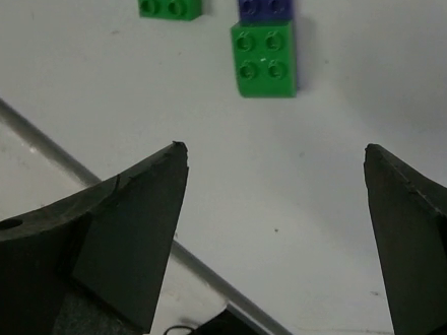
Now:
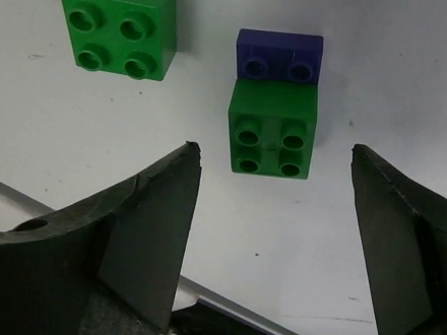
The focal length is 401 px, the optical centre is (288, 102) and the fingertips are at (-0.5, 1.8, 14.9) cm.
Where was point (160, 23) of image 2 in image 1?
out of view
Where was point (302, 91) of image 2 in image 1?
[280, 19]
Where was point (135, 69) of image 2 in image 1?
[174, 8]
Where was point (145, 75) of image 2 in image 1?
[180, 13]
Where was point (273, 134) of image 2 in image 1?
[261, 37]
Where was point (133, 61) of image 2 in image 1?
[173, 2]
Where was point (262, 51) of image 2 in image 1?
out of view
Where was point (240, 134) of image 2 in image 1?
[238, 40]
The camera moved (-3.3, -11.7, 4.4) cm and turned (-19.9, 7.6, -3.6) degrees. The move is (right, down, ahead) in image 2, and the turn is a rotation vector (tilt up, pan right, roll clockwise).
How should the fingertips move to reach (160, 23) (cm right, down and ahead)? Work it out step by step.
Match in image 1: out of view, so can't triangulate
Depth: about 12.9 cm
Right of the camera = (x - centre x) * depth / focal length = (160 - 288) * 12.9 / 401 = -4.1 cm
Down from the camera = (y - centre y) * depth / focal length = (23 - 102) * 12.9 / 401 = -2.5 cm
From the fingertips = (right, down, depth) - fingertips = (-4.1, -2.5, 12.9) - (-0.5, 1.8, 14.9) = (-3.6, -4.3, -2.0) cm
Between the fingers? no
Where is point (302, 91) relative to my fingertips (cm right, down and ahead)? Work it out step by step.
Match in image 1: (280, 19)
Lens distortion: small
Corrected for the turn = (280, 19) rotated by (19.9, -7.6, 3.6) degrees = (232, -149)
Parallax in y = -149 - 91 = -240 px
Pixels from centre = -149 - 102 = -251 px
Depth = (focal length * move down - pixels from centre * move ahead) / parallax = (401 * (-11.7) - (-251) * 4.4) / (-240) = (-4691.7 - (-1104.4)) / (-240) = -3587.3 / (-240) = 14.9 cm
Right of the camera = (x - centre x) * depth / focal length = (302 - 288) * 14.9 / 401 = 0.5 cm
Down from the camera = (y - centre y) * depth / focal length = (91 - 102) * 14.9 / 401 = -0.4 cm
From the fingertips = (right, down, depth) - fingertips = (0.5, -0.4, 14.9) - (-0.5, 1.8, 14.9) = (1.0, -2.2, 0.0) cm
Between the fingers? no
